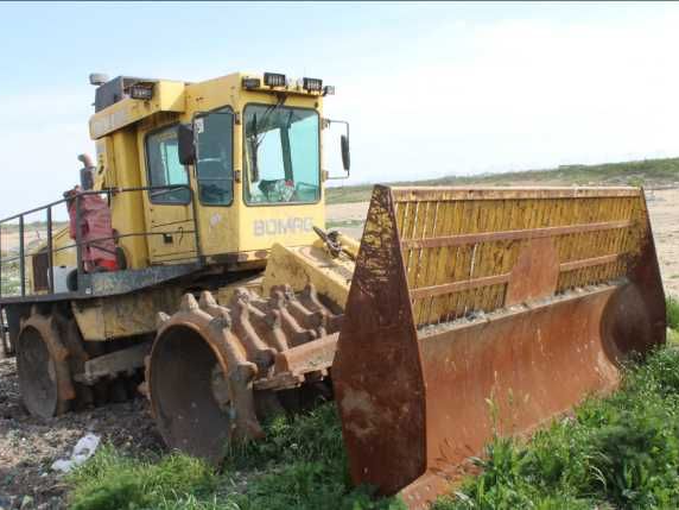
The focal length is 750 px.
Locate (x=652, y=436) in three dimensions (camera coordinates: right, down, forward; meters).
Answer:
(1.88, 1.09, 4.51)

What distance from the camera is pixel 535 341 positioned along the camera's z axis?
212 inches

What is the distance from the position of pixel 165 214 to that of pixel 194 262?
751 millimetres

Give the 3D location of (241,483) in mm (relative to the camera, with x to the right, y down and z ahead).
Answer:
(-657, 1529, 4998)

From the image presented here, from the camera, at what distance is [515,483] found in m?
4.24

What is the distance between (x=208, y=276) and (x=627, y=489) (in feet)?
14.1

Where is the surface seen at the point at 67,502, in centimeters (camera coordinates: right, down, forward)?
(-192, 174, 523)

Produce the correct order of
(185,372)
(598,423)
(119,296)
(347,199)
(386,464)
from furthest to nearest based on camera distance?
(347,199) > (119,296) > (185,372) > (598,423) > (386,464)

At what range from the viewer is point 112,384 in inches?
326

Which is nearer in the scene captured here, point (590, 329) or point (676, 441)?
point (676, 441)

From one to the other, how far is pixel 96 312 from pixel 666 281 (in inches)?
344

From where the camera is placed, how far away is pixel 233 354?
5157 mm

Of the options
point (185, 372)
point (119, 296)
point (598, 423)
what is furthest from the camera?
point (119, 296)

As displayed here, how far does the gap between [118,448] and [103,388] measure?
2016 mm

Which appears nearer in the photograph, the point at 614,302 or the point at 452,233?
the point at 452,233

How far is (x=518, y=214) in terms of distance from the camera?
16.5ft

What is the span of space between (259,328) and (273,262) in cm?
106

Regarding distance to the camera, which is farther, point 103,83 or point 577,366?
point 103,83

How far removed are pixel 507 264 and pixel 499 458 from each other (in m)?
1.30

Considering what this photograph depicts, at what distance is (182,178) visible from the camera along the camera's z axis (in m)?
7.13

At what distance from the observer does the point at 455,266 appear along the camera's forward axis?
180 inches

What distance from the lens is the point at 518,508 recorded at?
13.1 ft

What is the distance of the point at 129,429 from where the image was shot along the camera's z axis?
22.3ft
